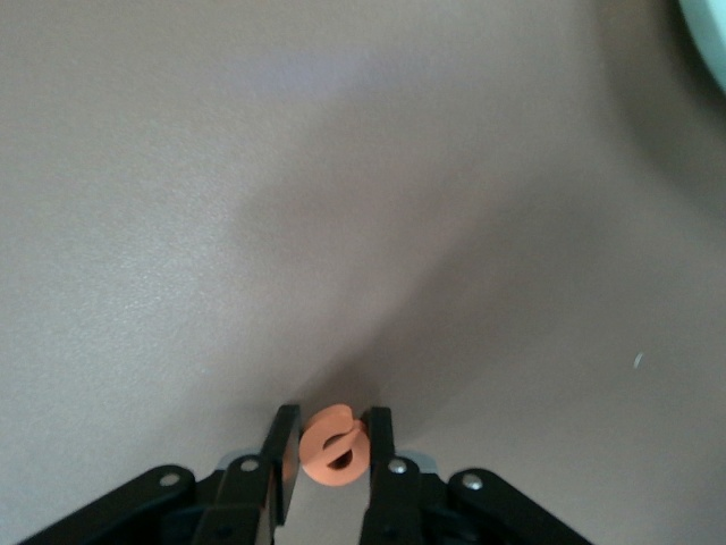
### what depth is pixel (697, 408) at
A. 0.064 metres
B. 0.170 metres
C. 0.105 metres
B

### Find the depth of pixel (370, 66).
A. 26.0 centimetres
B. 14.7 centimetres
B

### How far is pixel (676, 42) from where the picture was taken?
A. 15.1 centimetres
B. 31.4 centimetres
A

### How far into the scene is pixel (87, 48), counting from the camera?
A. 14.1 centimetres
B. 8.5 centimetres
A

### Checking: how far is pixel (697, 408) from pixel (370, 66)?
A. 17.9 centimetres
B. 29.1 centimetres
A

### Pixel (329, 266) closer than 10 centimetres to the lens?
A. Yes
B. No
B

